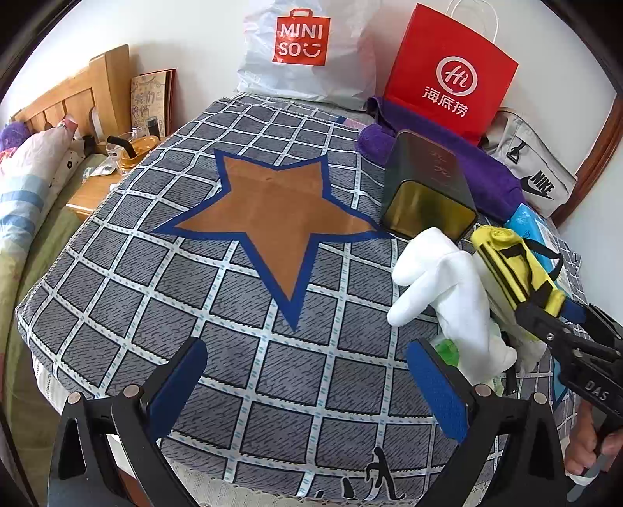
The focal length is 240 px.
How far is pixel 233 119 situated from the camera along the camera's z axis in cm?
27.3

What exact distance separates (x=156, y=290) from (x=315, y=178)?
0.180 metres

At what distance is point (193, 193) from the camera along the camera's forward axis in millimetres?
192

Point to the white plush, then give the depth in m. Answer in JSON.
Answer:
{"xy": [448, 289], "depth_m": 0.119}

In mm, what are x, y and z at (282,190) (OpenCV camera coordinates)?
(-24, -75, 214)

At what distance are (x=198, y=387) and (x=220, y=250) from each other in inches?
3.87

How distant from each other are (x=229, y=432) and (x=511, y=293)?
21.4 cm

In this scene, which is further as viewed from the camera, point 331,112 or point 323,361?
point 331,112

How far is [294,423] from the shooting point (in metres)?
0.120

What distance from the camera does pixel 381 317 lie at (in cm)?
16.4

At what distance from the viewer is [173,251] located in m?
0.159

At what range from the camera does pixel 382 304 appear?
0.170m

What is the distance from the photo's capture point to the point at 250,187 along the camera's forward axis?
209mm

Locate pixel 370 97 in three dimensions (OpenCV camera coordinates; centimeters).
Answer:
(10.9, -30.5, 33.0)

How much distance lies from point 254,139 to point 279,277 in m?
0.195

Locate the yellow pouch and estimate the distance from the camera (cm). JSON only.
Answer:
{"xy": [510, 265], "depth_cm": 13.8}

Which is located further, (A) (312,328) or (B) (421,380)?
(A) (312,328)

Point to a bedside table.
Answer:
[97,187]

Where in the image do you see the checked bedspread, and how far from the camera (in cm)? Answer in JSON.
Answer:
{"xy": [241, 312], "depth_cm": 15.0}

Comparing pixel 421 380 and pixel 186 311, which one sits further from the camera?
pixel 186 311

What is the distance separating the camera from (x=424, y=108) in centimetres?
35.1
